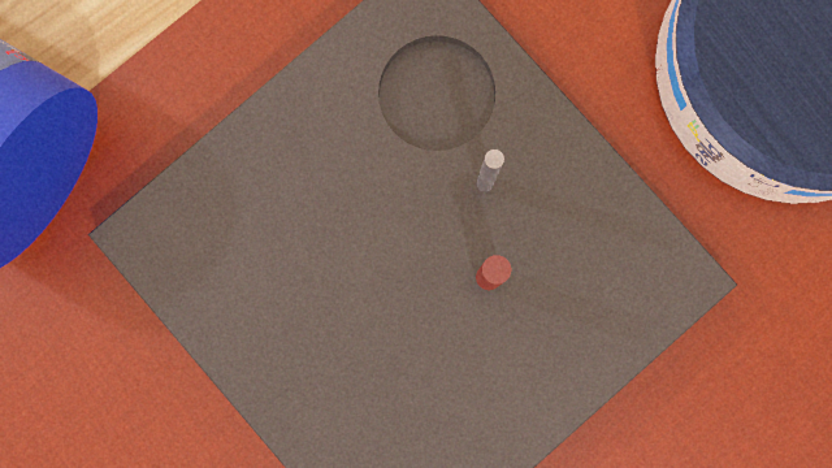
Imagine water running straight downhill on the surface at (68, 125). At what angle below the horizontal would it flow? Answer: 90°
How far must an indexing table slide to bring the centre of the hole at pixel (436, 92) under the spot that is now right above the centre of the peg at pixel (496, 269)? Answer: 6 centimetres
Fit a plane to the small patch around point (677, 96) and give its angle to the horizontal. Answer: 90°
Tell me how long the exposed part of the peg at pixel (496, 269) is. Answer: 3 centimetres
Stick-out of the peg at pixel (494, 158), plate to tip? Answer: 4 centimetres
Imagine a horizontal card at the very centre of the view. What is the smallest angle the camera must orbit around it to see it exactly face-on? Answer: 6°
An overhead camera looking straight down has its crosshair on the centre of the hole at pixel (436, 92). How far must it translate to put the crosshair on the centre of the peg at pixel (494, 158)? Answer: 3 centimetres
